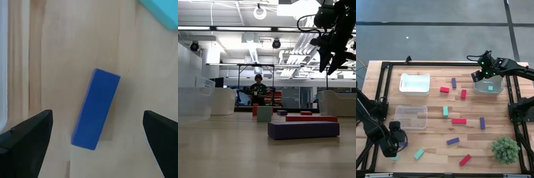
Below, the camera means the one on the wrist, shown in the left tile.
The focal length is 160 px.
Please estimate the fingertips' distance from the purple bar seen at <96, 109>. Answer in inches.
1.7
